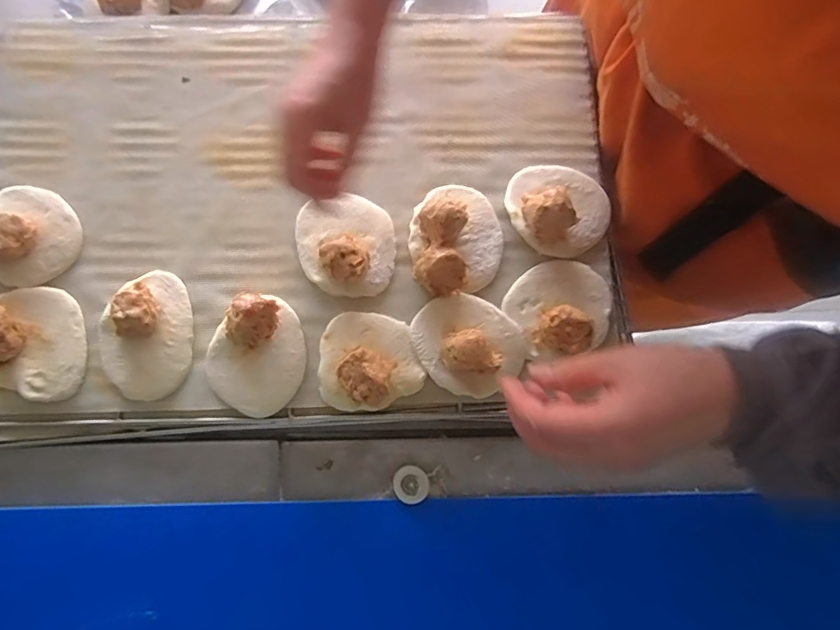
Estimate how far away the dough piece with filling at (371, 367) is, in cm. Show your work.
Opposite edges: (317, 372), (425, 373)
Actual size ≈ 9.2 cm
Size in the image = √((425 − 317)² + (373 − 372)²) = 108 px
Focal length ≈ 510 px
Depth = focal length × actual size ÷ size in the image = 510 × 9.2 ÷ 108 = 43.4 cm
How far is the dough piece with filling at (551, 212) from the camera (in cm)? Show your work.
Opposite edges: (505, 210), (611, 210)
Actual size ≈ 9.6 cm
Size in the image = 611 − 505 = 106 px
Depth = focal length × actual size ÷ size in the image = 510 × 9.6 ÷ 106 = 46.2 cm
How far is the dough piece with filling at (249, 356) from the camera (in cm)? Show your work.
Opposite edges: (255, 293), (255, 419)
Actual size ≈ 10.6 cm
Size in the image = 419 − 293 = 126 px
Depth = focal length × actual size ÷ size in the image = 510 × 10.6 ÷ 126 = 42.9 cm
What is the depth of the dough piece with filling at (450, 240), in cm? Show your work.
Opposite edges: (449, 184), (449, 295)
Actual size ≈ 9.9 cm
Size in the image = 295 − 184 = 111 px
Depth = focal length × actual size ÷ size in the image = 510 × 9.9 ÷ 111 = 45.5 cm
